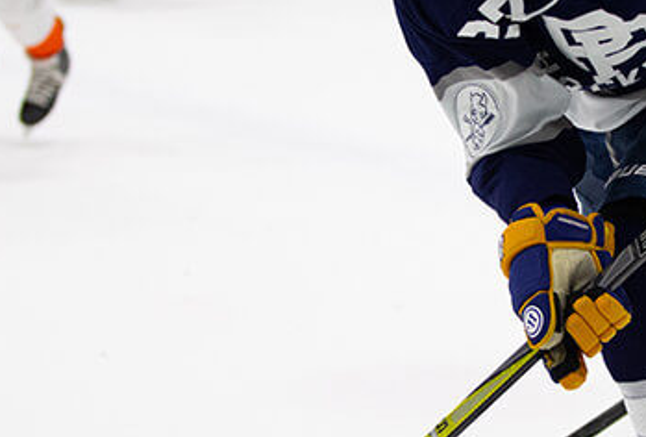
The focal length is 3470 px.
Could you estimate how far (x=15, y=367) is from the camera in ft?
18.9

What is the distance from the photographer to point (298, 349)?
19.5 ft

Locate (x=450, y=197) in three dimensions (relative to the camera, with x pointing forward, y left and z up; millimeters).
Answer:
(7956, -293, 49)

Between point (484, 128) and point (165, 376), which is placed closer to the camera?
point (484, 128)

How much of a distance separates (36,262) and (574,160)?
301 centimetres

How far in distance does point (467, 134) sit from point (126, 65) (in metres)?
7.14

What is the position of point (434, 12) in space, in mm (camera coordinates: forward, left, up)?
(3879, -124, 231)

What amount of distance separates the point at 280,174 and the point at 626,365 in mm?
4694

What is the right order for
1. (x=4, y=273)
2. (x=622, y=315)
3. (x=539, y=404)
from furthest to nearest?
1. (x=4, y=273)
2. (x=539, y=404)
3. (x=622, y=315)

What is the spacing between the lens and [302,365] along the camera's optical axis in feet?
19.0

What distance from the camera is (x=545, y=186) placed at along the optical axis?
3840 mm

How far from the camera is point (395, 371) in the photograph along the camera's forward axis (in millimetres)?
5723

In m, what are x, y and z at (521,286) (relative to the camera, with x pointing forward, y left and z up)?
(3.62, -0.21, -0.07)

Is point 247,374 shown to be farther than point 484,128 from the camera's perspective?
Yes

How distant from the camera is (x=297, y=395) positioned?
5.49 meters

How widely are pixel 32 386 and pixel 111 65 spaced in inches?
217

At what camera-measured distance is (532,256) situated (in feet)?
11.8

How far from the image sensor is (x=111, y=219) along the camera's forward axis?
763 cm

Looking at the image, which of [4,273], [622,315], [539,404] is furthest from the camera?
[4,273]

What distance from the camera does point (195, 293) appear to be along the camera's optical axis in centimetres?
656

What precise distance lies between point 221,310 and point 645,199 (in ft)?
8.37

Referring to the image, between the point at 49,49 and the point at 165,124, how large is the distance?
46 cm

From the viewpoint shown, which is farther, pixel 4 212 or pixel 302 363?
pixel 4 212
